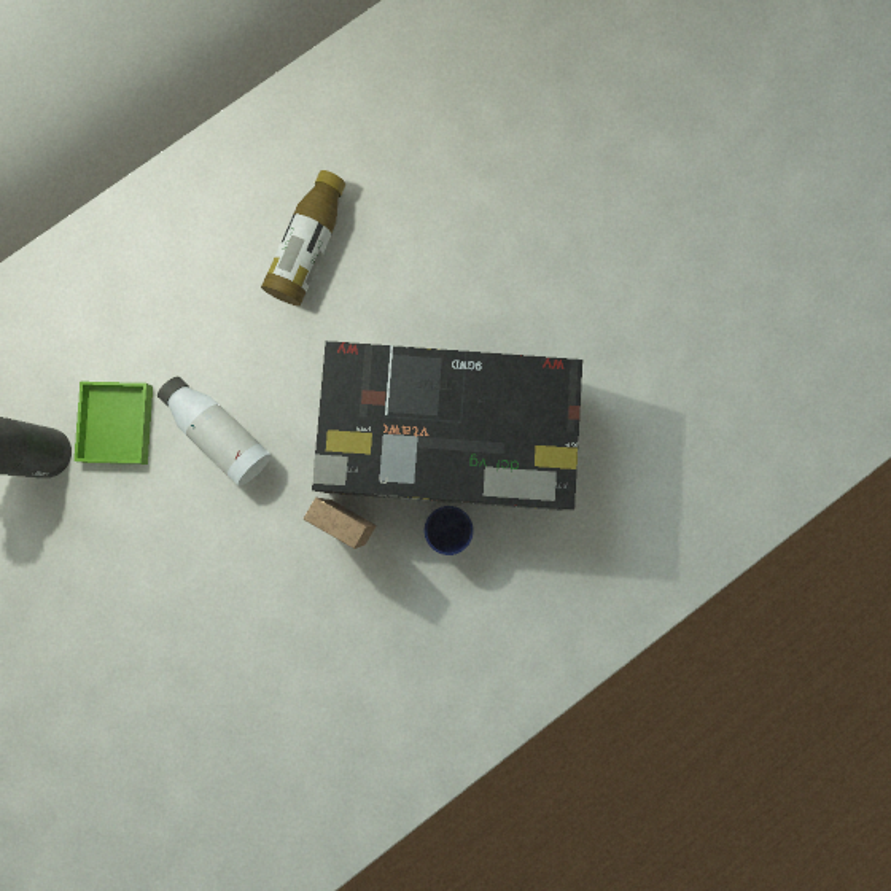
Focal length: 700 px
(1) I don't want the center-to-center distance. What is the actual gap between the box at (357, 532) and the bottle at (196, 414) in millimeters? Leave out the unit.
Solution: 75
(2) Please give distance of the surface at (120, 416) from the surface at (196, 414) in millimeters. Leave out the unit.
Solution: 103
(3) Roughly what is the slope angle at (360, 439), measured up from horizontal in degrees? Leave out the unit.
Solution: 0
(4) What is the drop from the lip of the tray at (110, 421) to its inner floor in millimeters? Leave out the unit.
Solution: 14
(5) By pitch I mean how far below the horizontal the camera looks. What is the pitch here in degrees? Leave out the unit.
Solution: 84
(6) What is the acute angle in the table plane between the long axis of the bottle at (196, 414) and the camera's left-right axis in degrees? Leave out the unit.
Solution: 43
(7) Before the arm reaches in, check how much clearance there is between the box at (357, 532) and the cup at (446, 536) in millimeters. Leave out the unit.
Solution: 51
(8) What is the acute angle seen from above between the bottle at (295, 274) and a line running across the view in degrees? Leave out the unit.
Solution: 68
